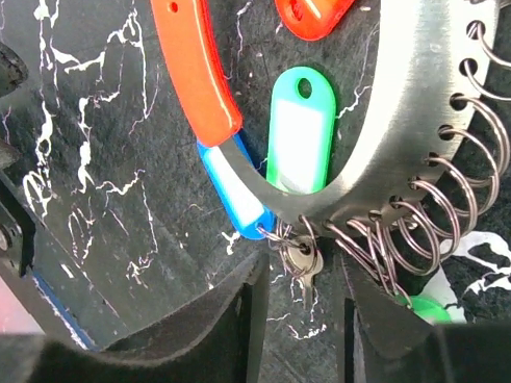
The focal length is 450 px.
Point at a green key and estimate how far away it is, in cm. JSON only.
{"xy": [301, 111], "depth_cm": 13.4}
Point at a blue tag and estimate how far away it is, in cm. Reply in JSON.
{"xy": [249, 213], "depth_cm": 16.0}
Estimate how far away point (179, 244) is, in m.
0.21
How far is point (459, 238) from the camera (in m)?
0.12
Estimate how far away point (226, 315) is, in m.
0.09
